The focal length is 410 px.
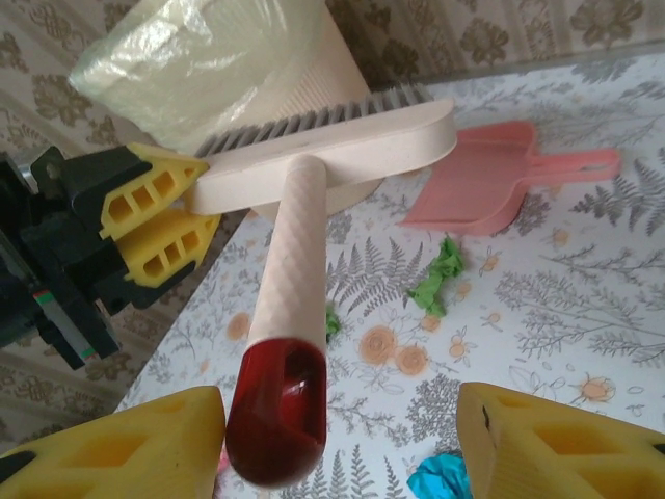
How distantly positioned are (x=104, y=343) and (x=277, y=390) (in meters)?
0.131

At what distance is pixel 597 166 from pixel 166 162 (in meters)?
0.355

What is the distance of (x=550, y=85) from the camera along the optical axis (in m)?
0.462

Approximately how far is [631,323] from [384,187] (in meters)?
0.308

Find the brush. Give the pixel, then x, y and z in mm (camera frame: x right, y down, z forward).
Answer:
(333, 156), at (-1, -45, 197)

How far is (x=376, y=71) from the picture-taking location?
691 mm

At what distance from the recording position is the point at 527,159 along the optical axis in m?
0.375

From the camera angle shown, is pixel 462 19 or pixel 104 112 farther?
pixel 104 112

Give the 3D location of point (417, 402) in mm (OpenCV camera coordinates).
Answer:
(70, 131, 345)

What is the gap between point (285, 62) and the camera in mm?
369

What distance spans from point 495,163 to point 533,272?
144 millimetres

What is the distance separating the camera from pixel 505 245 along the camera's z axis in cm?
38.1

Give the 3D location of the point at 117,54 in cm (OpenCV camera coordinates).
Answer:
(-19.0, -17.0, 35.1)

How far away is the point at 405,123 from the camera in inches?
7.79

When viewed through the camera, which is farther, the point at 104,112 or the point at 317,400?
the point at 104,112

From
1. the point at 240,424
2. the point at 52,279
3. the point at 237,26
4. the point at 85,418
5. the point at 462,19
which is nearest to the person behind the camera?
the point at 240,424

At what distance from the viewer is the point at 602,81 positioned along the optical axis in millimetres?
423

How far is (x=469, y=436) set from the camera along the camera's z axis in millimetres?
87

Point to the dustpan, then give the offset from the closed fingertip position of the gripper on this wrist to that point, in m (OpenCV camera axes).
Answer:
(478, 187), offset (0.152, -0.101, 0.341)
